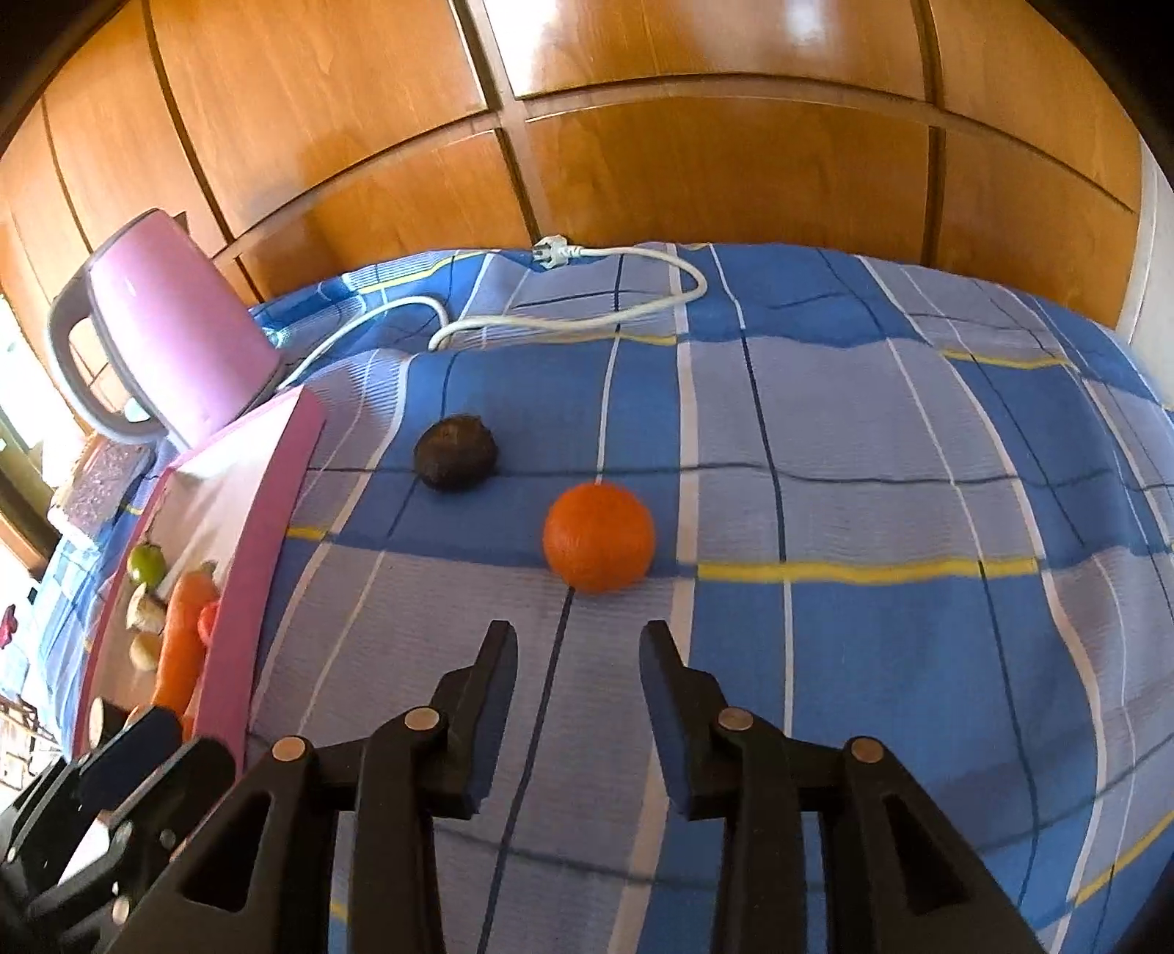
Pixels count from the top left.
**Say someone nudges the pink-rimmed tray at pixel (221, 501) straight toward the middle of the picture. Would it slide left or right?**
Right

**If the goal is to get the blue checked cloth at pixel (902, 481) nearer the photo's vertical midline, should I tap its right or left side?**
Right

